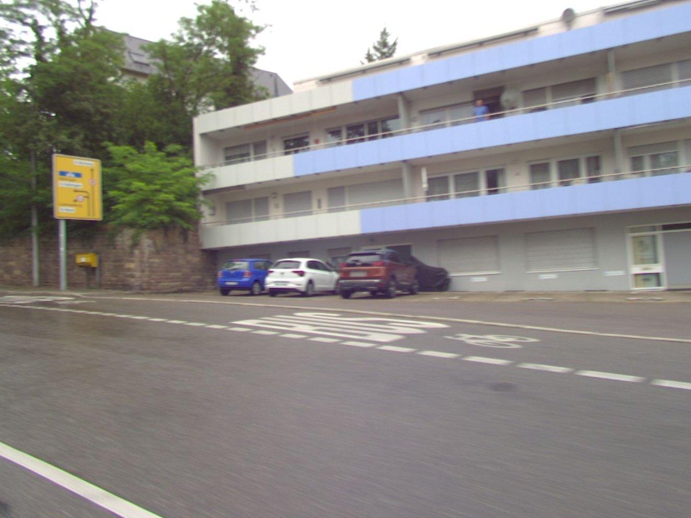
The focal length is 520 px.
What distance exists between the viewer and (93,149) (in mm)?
23508

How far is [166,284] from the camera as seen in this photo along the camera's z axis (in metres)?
22.9

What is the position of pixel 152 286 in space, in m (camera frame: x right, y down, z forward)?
(-8.24, 1.12, 22.02)

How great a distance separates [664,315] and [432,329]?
15.3ft

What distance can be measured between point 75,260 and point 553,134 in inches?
809

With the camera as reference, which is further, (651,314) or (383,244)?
(383,244)

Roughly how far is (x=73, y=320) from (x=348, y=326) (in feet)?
20.8

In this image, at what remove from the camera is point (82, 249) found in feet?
75.4

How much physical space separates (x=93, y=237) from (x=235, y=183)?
6651 mm

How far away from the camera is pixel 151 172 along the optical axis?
22490 millimetres

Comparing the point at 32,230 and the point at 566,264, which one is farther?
the point at 32,230

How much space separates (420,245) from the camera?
2220 centimetres

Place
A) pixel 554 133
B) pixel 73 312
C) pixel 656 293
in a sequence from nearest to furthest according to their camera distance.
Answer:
1. pixel 73 312
2. pixel 656 293
3. pixel 554 133

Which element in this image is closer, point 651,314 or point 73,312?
point 651,314

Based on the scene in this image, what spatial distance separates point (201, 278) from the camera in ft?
82.9

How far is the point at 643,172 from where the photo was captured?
19228mm

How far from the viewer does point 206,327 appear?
10.0 meters

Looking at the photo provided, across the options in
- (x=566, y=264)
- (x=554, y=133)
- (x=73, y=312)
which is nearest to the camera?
(x=73, y=312)

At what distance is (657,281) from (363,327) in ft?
46.8

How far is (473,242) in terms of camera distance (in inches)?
846

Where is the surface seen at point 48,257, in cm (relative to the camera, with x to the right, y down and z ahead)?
(-1373, -8, 2381)

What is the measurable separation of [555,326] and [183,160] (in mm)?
19694

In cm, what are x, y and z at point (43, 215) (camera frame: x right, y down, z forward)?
(-1427, -199, 2422)
